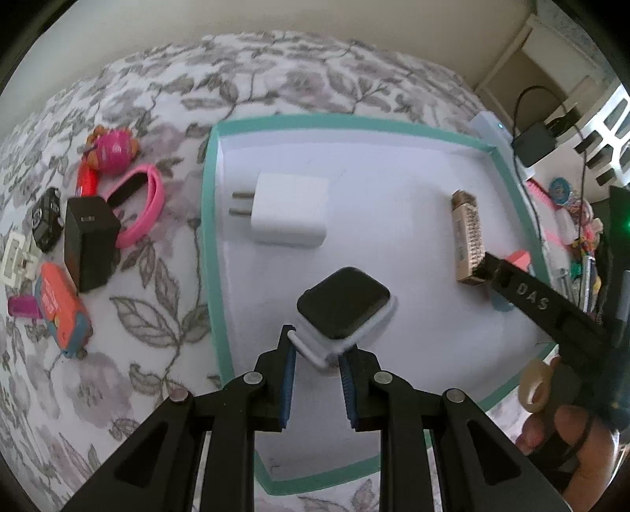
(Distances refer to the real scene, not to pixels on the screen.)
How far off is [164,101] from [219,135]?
12.0 cm

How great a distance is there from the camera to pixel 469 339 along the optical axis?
153 millimetres

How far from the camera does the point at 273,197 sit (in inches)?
4.95

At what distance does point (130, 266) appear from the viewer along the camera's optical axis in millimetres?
129

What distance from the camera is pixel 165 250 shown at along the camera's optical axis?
0.136 meters

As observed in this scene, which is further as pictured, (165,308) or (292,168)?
(292,168)

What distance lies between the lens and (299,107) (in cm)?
18.5

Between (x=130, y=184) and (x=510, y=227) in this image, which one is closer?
(x=130, y=184)

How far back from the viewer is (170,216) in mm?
143

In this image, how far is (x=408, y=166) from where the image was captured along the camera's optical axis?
7.25 inches

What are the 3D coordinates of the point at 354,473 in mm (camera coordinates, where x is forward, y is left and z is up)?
(97, -22, -111)

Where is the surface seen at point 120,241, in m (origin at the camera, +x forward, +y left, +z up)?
(0.123, 0.130, 0.020)

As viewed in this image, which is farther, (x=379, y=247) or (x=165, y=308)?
(x=379, y=247)

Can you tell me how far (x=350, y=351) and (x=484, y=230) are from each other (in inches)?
7.27

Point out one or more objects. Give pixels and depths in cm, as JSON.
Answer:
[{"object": "charger", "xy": [289, 211], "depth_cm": 12.6}, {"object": "watch", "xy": [343, 305], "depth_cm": 10.2}]

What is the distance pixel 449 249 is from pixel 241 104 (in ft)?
0.715

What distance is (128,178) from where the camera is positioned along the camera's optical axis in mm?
125

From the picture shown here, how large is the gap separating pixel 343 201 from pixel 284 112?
4.08 inches
